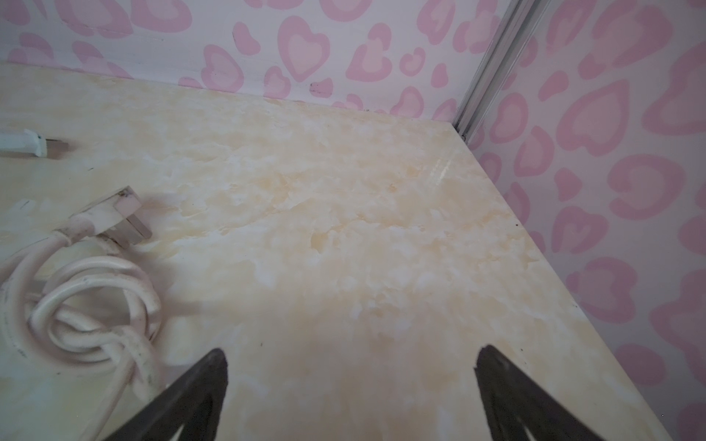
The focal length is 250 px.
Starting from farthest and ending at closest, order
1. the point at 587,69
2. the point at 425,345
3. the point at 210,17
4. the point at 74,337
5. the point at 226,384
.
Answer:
the point at 210,17, the point at 587,69, the point at 425,345, the point at 74,337, the point at 226,384

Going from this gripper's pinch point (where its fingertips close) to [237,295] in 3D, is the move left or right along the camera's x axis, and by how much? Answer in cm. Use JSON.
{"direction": "left", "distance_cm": 7.9}

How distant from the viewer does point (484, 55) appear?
0.389m

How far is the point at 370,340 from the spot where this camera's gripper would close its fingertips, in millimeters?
86

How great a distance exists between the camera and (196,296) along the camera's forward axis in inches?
6.67

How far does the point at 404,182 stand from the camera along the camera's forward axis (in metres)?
0.298

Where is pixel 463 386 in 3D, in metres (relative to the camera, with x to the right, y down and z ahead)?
(0.077, 0.105, 0.167)

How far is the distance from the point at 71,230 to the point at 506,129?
1.638ft

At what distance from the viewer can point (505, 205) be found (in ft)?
1.011

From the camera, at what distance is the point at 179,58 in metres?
0.345

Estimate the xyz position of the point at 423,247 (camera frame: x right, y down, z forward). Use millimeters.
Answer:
(70, 23, 239)

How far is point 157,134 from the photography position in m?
0.265

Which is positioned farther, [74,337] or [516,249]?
[516,249]

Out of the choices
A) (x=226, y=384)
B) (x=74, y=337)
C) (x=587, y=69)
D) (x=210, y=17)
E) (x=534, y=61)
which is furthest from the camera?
(x=534, y=61)

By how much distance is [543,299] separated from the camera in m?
0.227

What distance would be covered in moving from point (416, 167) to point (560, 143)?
182 mm

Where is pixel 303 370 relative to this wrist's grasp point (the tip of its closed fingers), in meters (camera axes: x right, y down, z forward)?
(-0.028, 0.037, 0.060)

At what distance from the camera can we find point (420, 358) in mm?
173

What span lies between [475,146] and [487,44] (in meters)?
0.148

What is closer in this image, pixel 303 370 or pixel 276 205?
pixel 303 370

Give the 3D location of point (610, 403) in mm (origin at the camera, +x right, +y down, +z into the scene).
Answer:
(189, 124, 179)

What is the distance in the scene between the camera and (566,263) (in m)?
0.300

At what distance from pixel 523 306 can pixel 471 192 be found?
0.140m

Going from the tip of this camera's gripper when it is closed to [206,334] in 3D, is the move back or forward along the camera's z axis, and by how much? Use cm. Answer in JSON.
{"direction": "forward", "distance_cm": 6.2}

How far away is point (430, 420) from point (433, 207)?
0.187 meters

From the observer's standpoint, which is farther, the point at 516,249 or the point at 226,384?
the point at 516,249

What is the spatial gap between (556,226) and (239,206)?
373 mm
